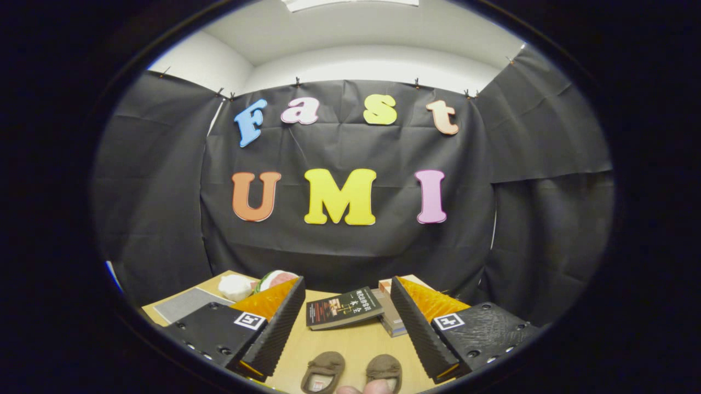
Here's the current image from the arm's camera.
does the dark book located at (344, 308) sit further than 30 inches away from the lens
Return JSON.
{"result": false}
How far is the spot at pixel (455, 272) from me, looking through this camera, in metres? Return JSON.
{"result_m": 0.808}
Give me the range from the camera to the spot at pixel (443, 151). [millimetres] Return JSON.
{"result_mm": 869}
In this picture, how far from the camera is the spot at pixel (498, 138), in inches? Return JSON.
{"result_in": 28.0}
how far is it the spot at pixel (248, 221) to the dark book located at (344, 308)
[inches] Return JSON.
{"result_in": 28.7}
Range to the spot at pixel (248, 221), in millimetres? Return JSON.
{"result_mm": 858}
